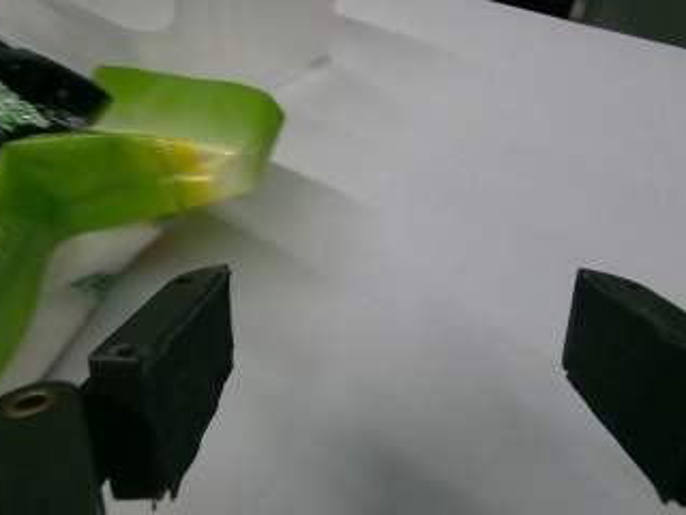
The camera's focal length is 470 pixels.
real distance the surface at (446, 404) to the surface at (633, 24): 1.651 m.
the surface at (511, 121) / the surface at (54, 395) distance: 0.248 m.
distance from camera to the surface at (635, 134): 0.247 m.
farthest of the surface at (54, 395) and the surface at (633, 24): The surface at (633, 24).
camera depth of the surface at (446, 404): 0.141 m.
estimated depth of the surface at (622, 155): 0.232 m.
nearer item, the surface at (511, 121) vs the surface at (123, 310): The surface at (123, 310).
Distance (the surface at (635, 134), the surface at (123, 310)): 0.263 m.
